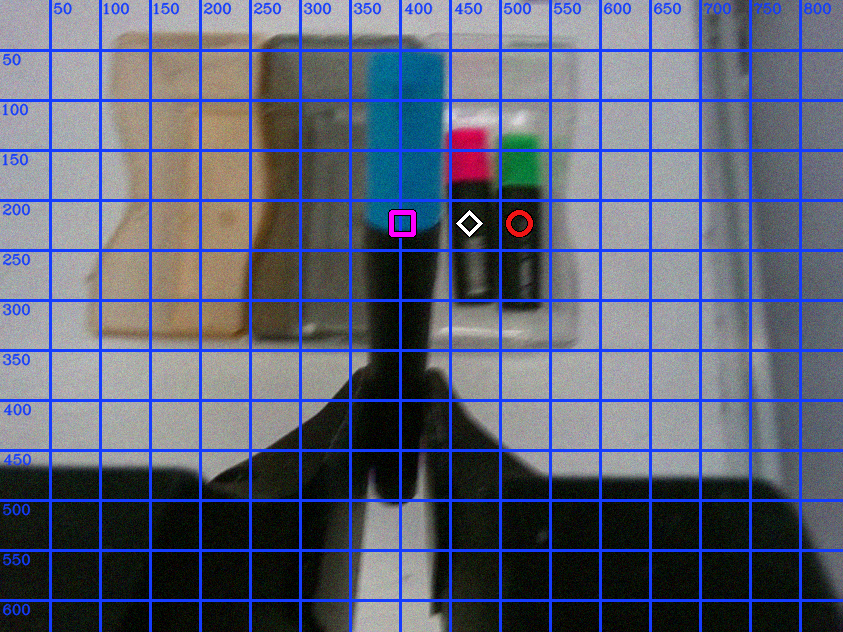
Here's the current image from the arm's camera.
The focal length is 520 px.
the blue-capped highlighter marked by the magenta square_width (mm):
14
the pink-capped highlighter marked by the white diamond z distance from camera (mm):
301
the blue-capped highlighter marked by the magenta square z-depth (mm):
97
